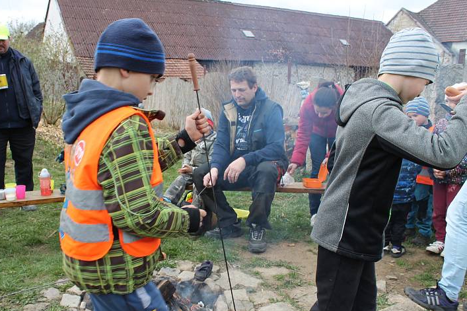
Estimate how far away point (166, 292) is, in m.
3.22
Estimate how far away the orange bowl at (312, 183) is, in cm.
506.6
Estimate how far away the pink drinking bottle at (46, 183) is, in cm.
488.7
